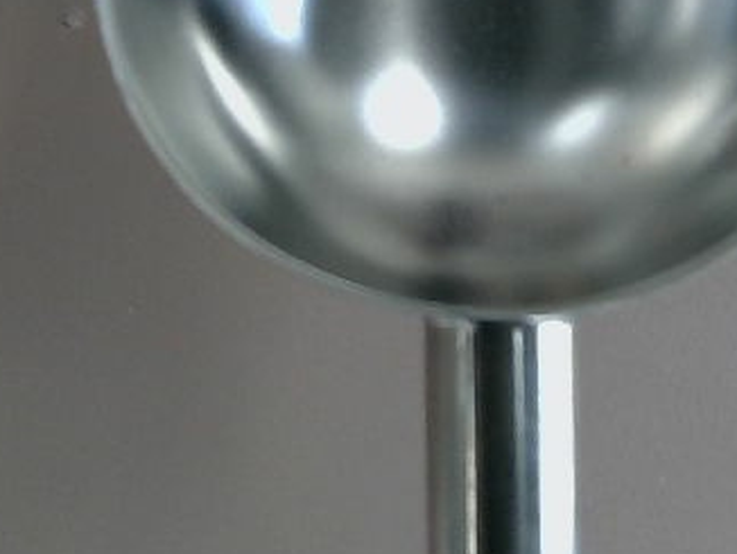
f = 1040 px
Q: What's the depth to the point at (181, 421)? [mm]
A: ~366 mm
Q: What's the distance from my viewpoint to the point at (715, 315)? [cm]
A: ~37.7 cm
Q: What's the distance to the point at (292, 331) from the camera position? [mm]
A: ~361 mm
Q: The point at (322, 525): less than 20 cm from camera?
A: no
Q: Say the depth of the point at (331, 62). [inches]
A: ~5.1 in
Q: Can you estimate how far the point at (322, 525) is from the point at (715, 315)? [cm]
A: ~16.0 cm
